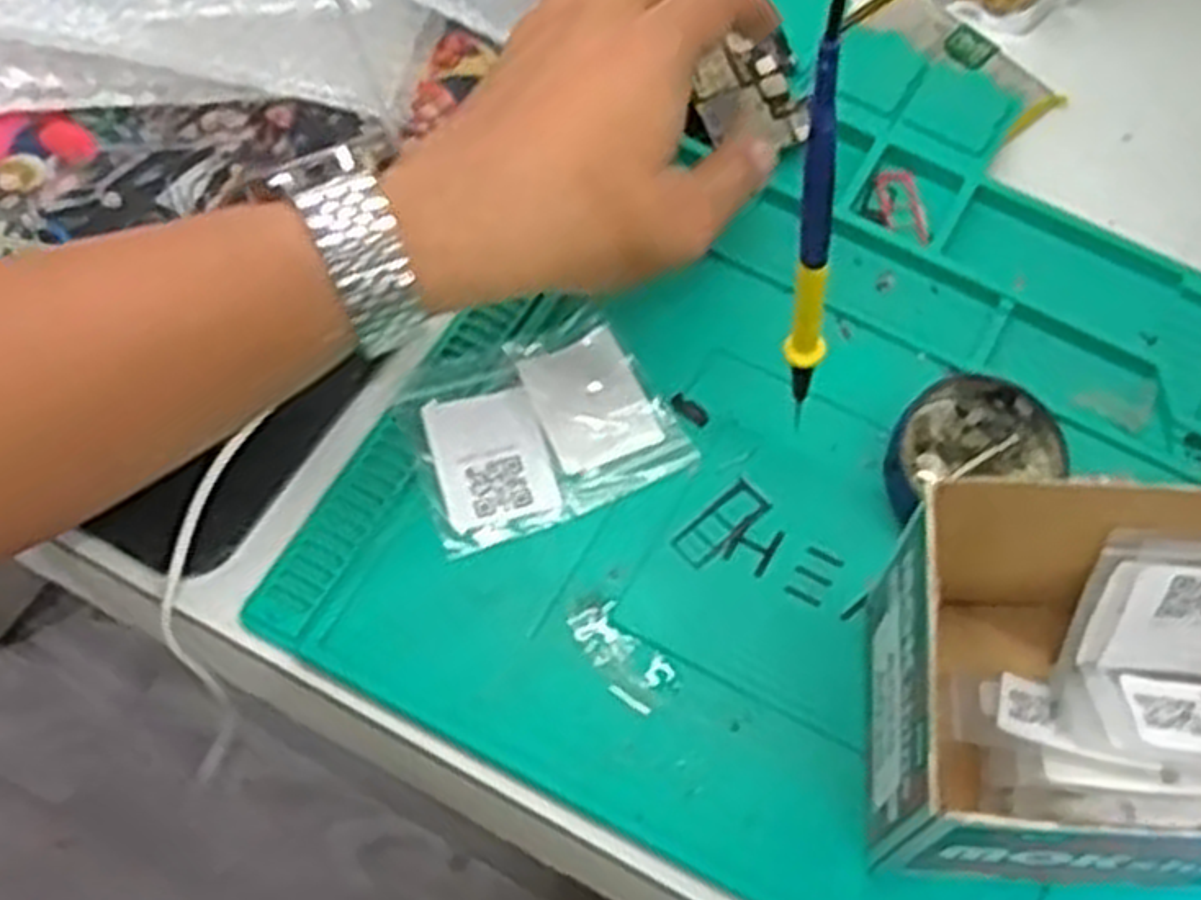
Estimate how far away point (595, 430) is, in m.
0.46
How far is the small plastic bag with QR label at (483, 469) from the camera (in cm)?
44.8
